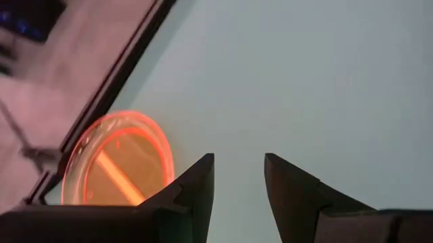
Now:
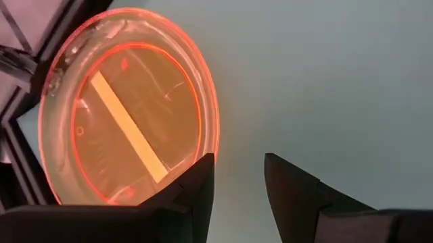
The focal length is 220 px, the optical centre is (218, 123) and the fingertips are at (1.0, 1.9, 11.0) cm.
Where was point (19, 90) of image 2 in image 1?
[48, 174]
